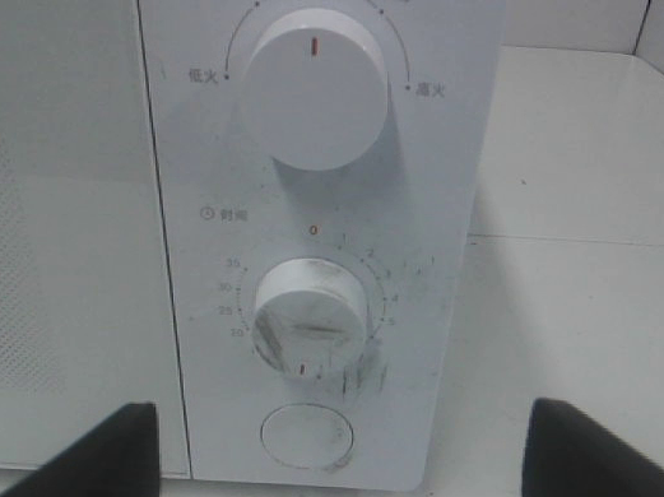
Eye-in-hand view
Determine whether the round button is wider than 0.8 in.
Yes
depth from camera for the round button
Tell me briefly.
Depth: 9.7 in.
